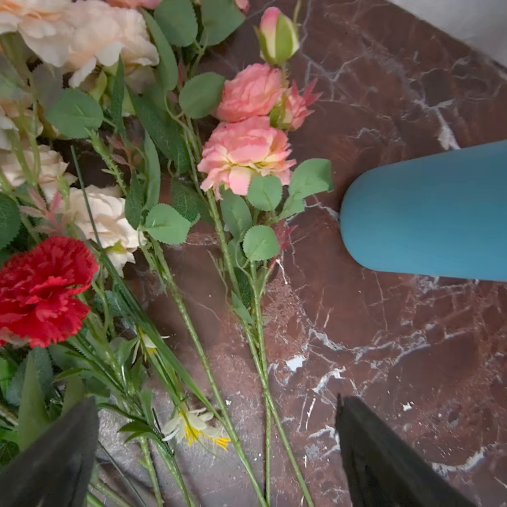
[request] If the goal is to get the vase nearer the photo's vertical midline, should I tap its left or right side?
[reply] right
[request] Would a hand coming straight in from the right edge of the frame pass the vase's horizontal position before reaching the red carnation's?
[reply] yes
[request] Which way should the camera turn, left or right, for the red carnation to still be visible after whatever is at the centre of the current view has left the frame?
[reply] left
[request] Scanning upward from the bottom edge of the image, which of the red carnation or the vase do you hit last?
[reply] the vase
